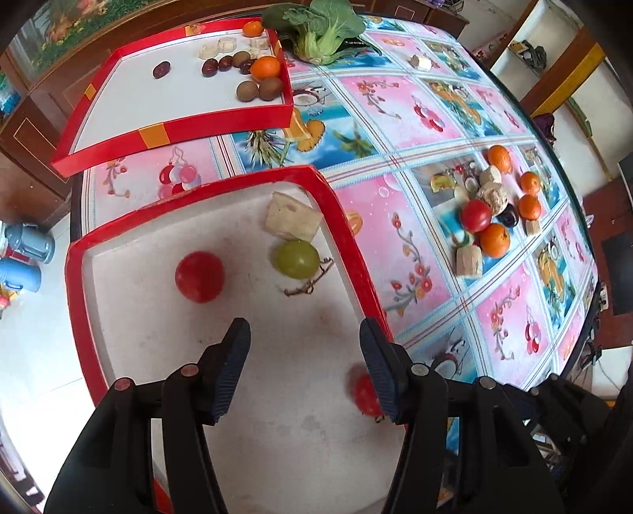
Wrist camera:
From where the picture was taken, the orange at x=495, y=238 is about 18 centimeters away.
As for the red tomato at x=475, y=216 and the beige chunk at x=291, y=218, the farther away is the red tomato.
Edge to edge, the beige chunk at x=291, y=218 spans 3 centimeters.
To fit around the green fruit, the fingers should spread 3 centimeters.
